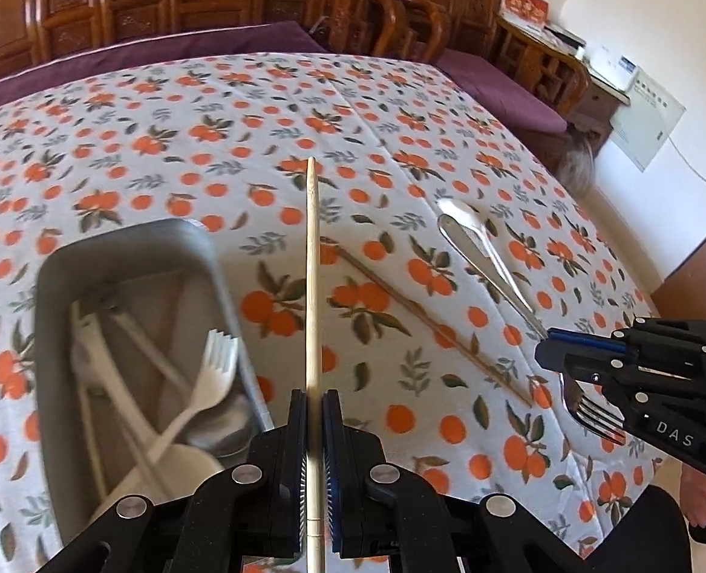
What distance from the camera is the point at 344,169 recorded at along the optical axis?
38.3 centimetres

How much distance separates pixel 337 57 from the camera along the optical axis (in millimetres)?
607

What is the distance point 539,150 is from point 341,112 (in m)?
0.94

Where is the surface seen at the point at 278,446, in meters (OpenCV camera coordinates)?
(-0.019, 0.042, 0.089)

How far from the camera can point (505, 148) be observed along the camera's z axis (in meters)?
0.53

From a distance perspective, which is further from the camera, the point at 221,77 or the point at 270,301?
the point at 221,77

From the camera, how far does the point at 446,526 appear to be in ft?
0.20

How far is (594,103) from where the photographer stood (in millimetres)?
1233

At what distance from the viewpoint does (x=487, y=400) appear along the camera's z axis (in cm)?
26.3

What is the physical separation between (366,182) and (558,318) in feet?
0.79

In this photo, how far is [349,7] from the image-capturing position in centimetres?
79.2

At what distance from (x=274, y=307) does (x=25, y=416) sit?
202 millimetres

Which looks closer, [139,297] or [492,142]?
[139,297]

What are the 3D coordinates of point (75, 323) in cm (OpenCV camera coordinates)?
(-19.6, 2.4, 21.1)

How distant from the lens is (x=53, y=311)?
0.613 ft

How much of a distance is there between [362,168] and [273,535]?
37.5cm

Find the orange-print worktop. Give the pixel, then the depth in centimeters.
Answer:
[377,127], 45.8 centimeters

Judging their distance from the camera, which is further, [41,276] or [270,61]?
[270,61]

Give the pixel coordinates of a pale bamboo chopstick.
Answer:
(311, 272)
